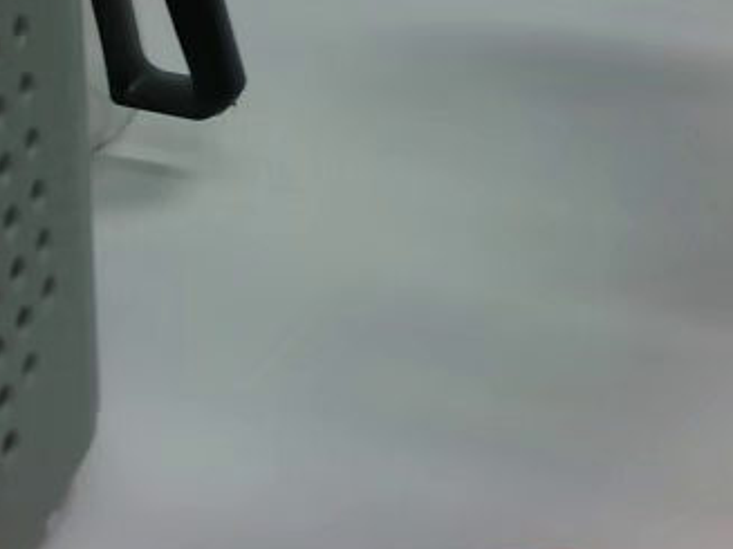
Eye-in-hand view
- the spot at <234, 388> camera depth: 32 cm
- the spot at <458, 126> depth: 44 cm
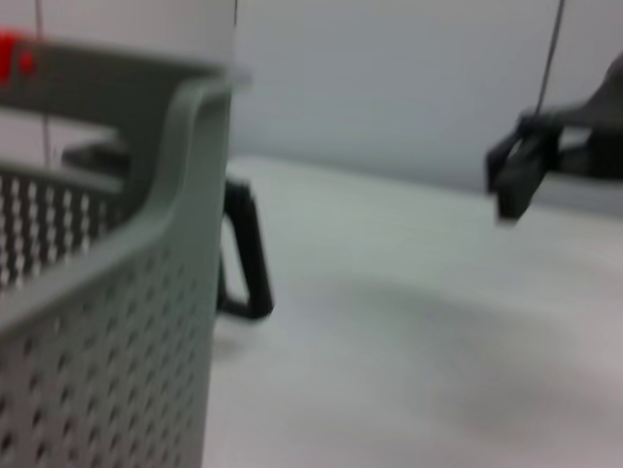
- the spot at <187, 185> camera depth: 20 cm
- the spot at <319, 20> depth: 82 cm
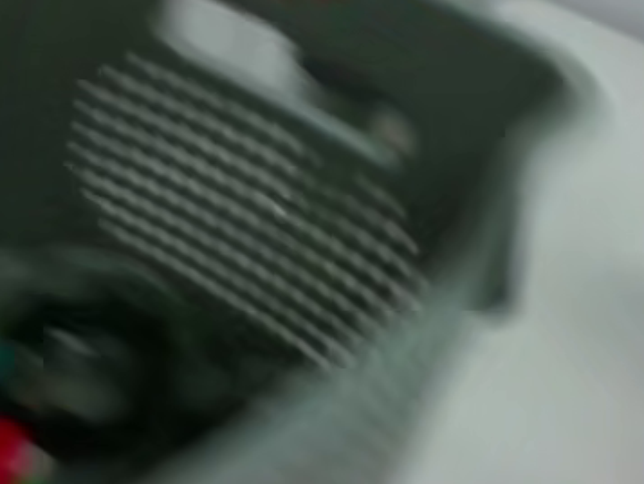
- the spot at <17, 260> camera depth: 49 cm
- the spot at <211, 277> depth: 46 cm
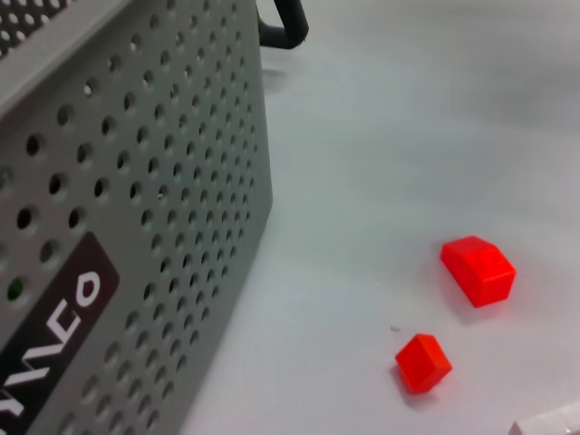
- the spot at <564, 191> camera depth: 28 cm
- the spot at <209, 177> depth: 19 cm
